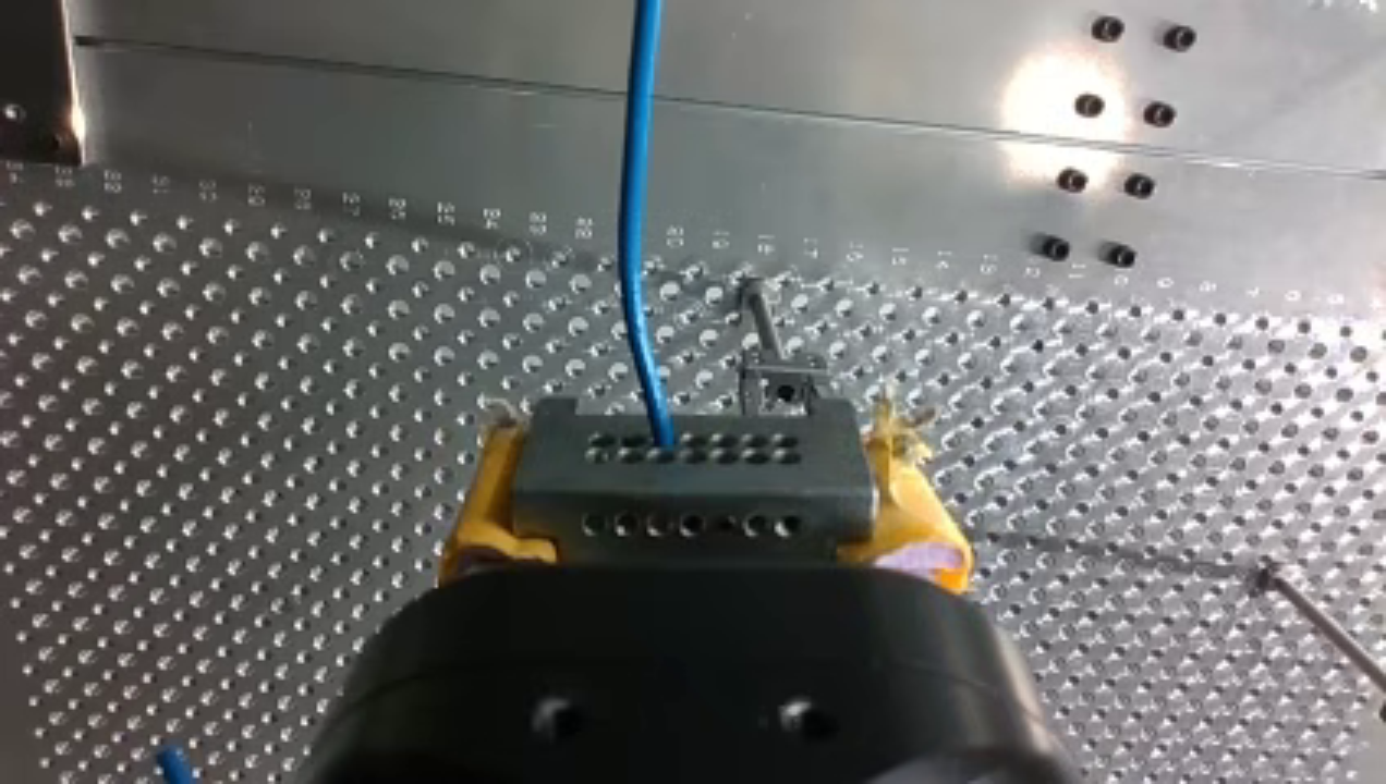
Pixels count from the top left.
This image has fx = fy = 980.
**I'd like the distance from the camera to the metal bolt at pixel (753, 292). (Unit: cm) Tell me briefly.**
43.6 cm, roughly.

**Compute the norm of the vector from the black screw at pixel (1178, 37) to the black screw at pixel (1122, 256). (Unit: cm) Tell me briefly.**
Around 9.1 cm.

